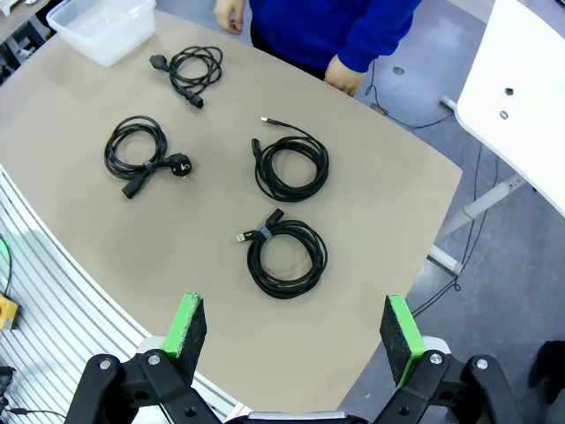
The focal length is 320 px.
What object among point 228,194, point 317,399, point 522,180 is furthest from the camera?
point 522,180

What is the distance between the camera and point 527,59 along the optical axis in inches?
31.72

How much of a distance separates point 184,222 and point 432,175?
0.482 m

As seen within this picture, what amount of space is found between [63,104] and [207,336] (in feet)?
2.092

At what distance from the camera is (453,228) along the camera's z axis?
1179mm

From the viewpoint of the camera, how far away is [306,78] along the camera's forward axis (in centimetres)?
65.3

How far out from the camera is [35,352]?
0.553 meters

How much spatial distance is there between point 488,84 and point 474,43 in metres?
2.073

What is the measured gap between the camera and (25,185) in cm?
53.5

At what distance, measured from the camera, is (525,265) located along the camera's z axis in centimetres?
147.8

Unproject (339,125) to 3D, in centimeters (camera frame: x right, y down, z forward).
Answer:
(11.3, -18.9, 61.5)

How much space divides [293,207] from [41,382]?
728 millimetres

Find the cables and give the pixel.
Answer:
(284, 256)

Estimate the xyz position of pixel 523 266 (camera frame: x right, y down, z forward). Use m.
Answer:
(1.400, 0.270, 1.475)

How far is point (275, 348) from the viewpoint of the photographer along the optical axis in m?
0.473

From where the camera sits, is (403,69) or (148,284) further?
(403,69)

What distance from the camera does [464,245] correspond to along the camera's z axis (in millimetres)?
1507

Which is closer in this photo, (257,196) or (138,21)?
(257,196)
